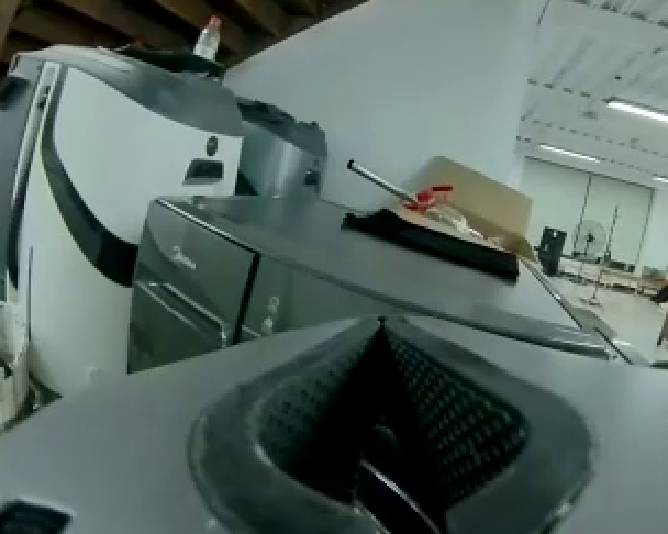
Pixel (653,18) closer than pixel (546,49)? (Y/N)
Y
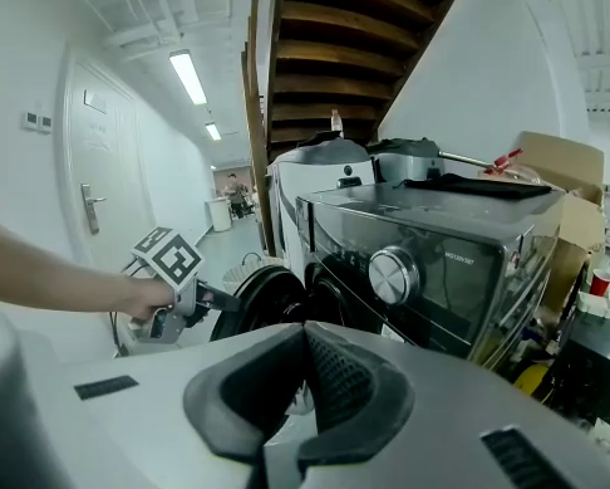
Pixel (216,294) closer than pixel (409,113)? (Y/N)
Y
